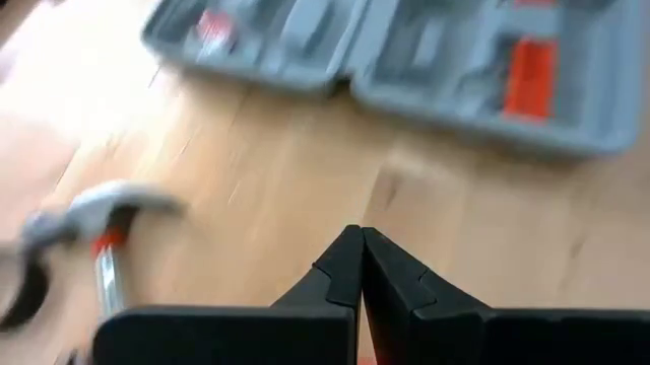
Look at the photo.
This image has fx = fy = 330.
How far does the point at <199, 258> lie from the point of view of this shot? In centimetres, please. 15.8
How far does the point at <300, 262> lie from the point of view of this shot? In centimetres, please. 15.2
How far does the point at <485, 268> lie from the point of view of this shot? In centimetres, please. 14.1
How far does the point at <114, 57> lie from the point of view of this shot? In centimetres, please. 21.7
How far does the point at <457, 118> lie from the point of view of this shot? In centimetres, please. 16.0
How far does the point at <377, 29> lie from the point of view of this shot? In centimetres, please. 18.2
